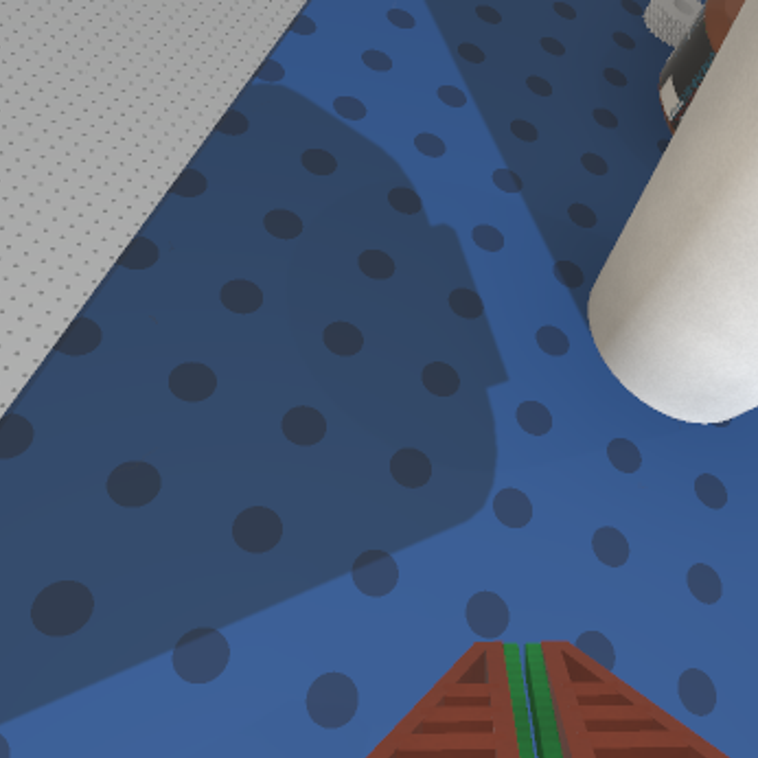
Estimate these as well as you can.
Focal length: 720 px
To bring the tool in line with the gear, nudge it right.
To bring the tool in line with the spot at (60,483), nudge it left.
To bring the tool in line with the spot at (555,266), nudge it right.
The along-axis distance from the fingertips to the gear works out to 19 cm.
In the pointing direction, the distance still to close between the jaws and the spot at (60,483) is 3 cm.
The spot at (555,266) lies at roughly 19 cm from the camera.
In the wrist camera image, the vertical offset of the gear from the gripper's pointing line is 13 cm up.
